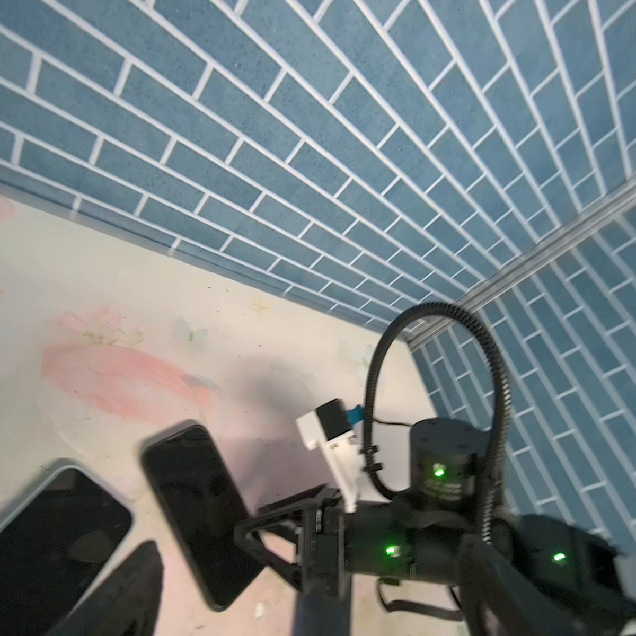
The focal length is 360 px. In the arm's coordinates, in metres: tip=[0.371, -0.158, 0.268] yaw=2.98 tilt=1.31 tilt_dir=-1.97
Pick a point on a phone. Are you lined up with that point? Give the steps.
Phone: at (185, 469)
Going straight down, the gripper lands: below the picture
Offset right in the picture: about 0.062 m
Offset up in the picture: about 0.132 m
Picture right, in the arm's axes = (cos(yaw), sin(yaw)) = (cos(2.98), sin(2.98)) = (-0.987, 0.161)
Picture up, in the arm's axes = (-sin(yaw), cos(yaw)) = (-0.161, -0.987)
Move = offset right * picture right + offset up * picture up = 0.062 * (-0.987, 0.161) + 0.132 * (-0.161, -0.987) = (-0.082, -0.120) m
Goal = tip + move = (0.371, -0.158) + (-0.082, -0.120) = (0.289, -0.278) m
Distance to move = sqrt((-0.082)^2 + (-0.120)^2) = 0.145 m
Lined up (within 0.02 m)? 0.145 >= 0.02, so no
